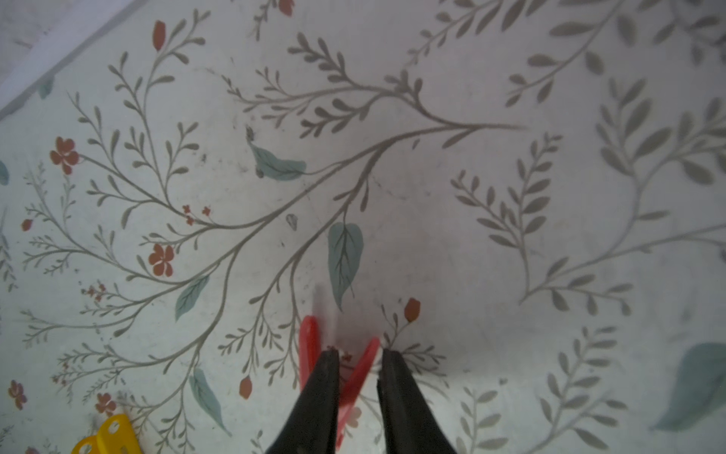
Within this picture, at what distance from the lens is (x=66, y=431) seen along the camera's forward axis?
14.9 cm

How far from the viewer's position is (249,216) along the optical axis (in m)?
0.109

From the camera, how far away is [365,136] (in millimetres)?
95

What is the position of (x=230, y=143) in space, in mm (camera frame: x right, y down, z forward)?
(-55, -32, 108)

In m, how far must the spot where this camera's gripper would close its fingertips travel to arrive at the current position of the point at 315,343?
0.022

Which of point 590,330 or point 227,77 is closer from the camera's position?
point 590,330

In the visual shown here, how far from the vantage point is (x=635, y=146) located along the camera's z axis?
7.7 centimetres

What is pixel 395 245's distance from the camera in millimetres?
96

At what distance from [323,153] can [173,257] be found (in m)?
0.087

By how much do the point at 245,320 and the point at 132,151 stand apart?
0.093 m

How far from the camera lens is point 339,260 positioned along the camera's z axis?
101 millimetres

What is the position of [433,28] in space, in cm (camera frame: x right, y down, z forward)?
(2.5, -6.2, 8.7)

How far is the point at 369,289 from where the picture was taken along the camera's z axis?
99 millimetres

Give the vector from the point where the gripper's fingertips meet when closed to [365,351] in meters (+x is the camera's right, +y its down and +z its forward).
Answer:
(0.002, -0.003, 0.006)

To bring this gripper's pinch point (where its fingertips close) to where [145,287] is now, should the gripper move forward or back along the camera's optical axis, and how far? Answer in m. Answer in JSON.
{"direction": "forward", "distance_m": 0.031}

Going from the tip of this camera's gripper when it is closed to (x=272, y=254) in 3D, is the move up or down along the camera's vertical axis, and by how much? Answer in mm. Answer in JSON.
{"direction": "up", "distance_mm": 38}

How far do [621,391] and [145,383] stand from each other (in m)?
0.204

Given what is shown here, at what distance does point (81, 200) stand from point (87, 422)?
4.63 inches

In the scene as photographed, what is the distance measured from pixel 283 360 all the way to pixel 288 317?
0.062ft

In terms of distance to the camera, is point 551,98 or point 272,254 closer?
point 551,98

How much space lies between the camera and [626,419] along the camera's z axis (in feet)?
0.272

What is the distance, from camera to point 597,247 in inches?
3.19

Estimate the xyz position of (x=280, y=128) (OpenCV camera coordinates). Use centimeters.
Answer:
(-3.2, -3.5, 10.3)

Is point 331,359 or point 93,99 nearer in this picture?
point 331,359

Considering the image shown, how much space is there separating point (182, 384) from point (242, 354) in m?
0.040
